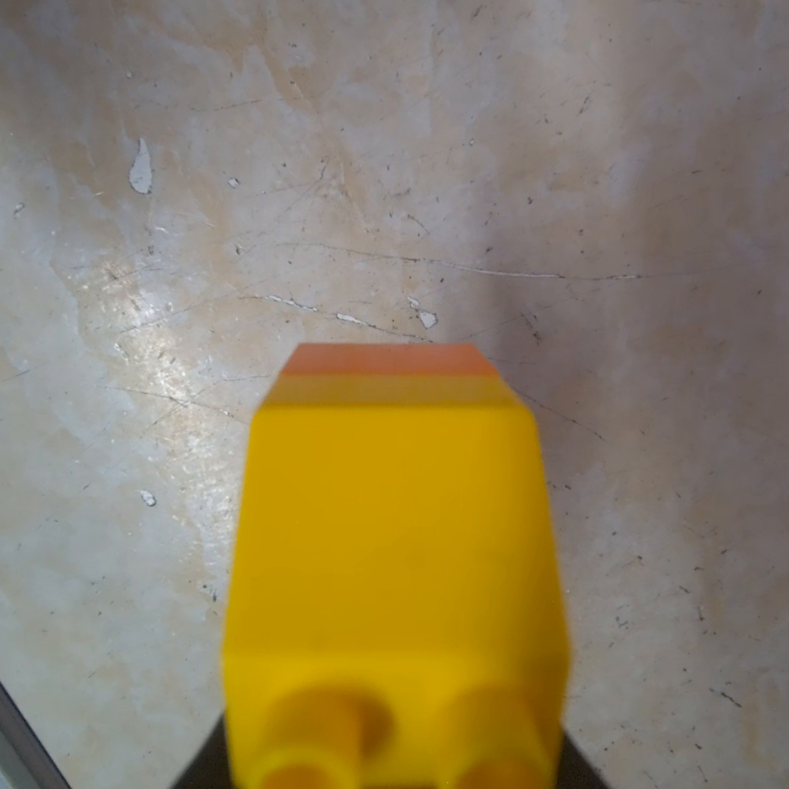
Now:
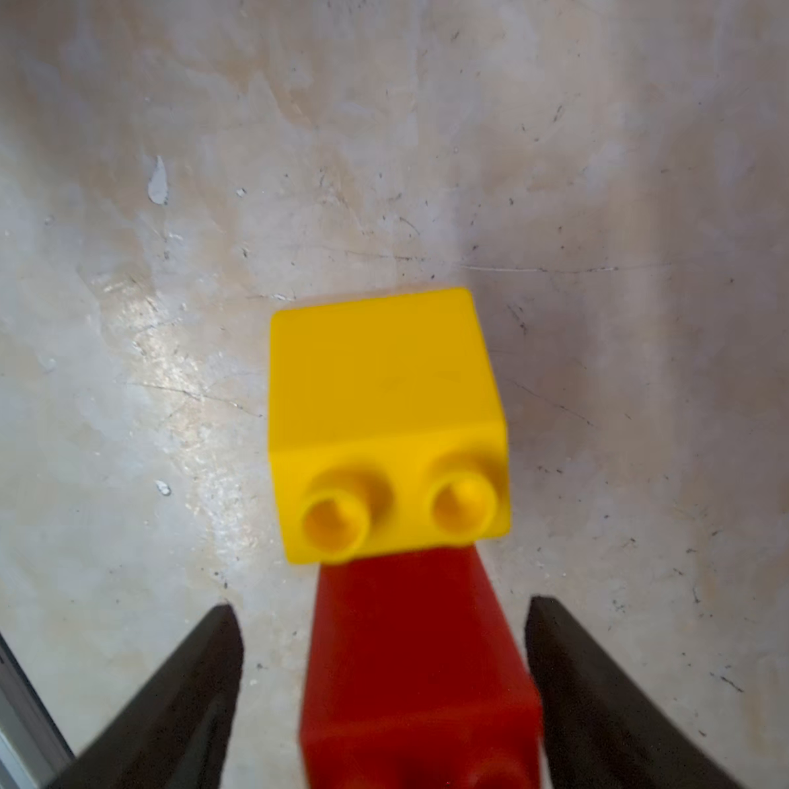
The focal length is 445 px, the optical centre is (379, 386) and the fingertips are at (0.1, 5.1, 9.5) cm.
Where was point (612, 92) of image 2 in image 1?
[644, 83]
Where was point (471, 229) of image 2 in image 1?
[485, 230]
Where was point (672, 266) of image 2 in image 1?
[697, 275]
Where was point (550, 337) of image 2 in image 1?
[565, 347]
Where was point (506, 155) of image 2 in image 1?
[527, 149]
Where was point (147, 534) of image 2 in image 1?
[131, 545]
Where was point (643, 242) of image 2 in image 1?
[669, 248]
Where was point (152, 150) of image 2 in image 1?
[135, 132]
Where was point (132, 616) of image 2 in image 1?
[115, 628]
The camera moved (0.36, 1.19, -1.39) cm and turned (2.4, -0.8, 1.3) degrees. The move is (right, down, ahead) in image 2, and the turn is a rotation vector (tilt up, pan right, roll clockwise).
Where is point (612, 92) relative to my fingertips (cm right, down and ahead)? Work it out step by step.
In image 1: (644, 83)
Lens distortion: small, but non-square pixels can throw off triangulation
Depth ≈ 18.4 cm
Right of the camera ≈ 9.6 cm
Down from the camera ≈ -11.3 cm
Offset = (right, down, depth) - fingertips = (9.6, -11.3, 18.4) - (0.1, 5.1, 9.5) = (9.5, -16.4, 8.9) cm
If I closed now, would that point be between the fingertips? no
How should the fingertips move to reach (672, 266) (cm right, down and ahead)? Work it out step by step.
In image 1: (697, 275)
Lens distortion: small
With the camera's turn undone = (697, 275) rotated by (-2.4, 0.8, -1.3) degrees = (701, 286)
Shift in x = 701 - 672 = 29 px
Pixels from centre = 701 - 379 = 322 px
Depth = (focal length × move right - pixels from centre × move ahead) / shift = (445 × 0.36 - 322 × (-1.39)) / 29 = (160.2 - (-447.58)) / 29 = 607.78 / 29 = 21.0 cm
Right of the camera ≈ 13.8 cm
Down from the camera ≈ -5.2 cm
Offset = (right, down, depth) - fingertips = (13.8, -5.2, 21.0) - (0.1, 5.1, 9.5) = (13.7, -10.3, 11.5) cm
If I closed now, would that point be between the fingertips? no
